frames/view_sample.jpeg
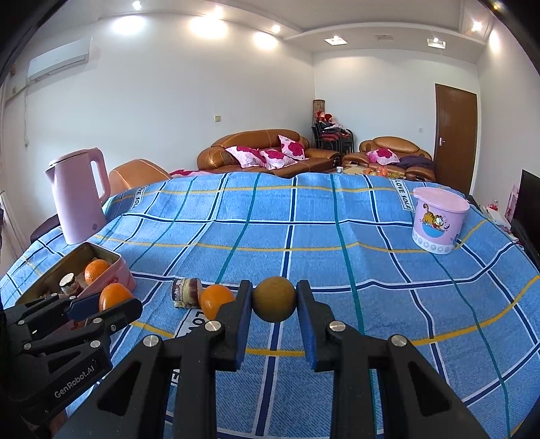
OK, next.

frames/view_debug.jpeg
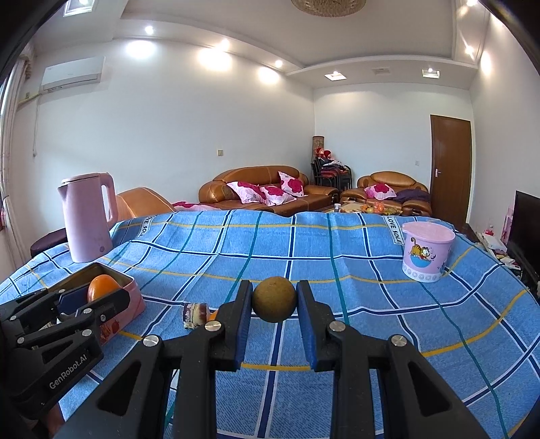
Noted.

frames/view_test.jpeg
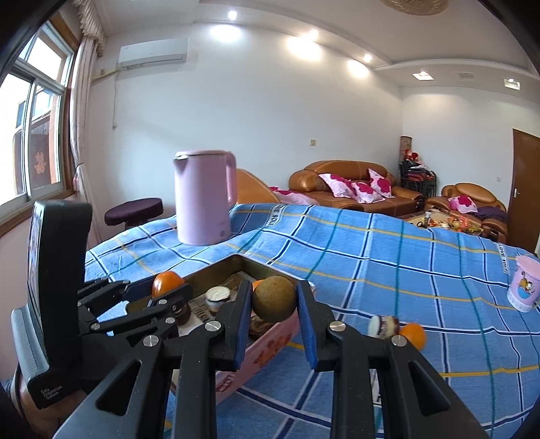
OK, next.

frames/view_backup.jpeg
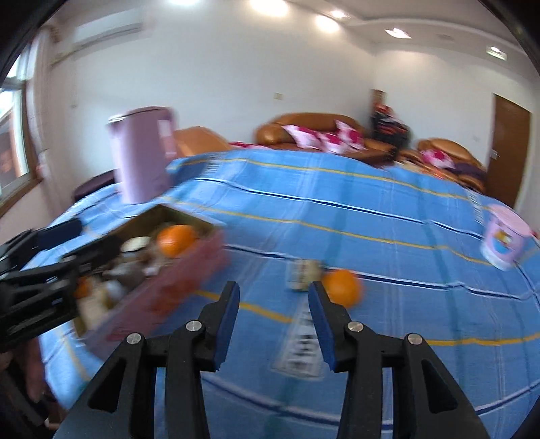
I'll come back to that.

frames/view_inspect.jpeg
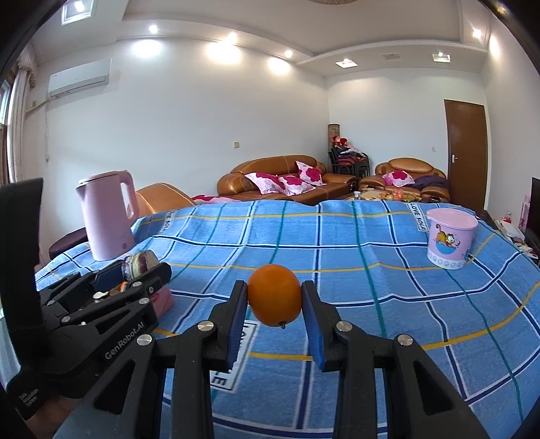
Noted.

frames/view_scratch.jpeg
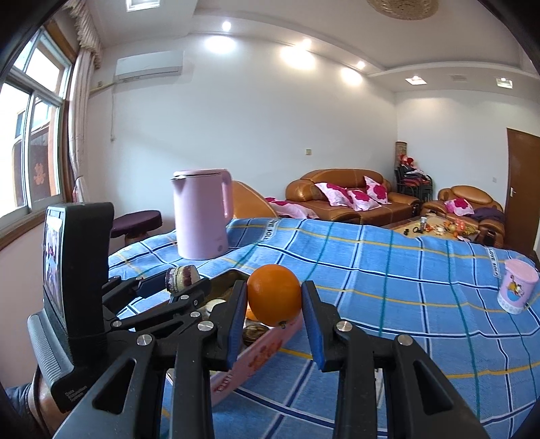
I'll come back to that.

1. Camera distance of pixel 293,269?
0.43 meters
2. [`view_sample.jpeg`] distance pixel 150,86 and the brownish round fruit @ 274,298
2.68 meters
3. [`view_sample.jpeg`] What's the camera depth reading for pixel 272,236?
0.33 meters
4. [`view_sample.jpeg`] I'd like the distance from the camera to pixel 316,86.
3.66 meters
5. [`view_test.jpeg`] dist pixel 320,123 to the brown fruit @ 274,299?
3.06 meters
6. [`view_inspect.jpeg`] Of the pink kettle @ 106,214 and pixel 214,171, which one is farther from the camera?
pixel 214,171
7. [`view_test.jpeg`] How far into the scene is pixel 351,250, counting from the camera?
0.41 meters
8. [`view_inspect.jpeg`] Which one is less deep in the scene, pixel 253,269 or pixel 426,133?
pixel 253,269
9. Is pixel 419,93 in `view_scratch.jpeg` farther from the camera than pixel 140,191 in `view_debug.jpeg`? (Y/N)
Y
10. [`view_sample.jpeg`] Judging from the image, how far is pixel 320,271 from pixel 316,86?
4.82 meters
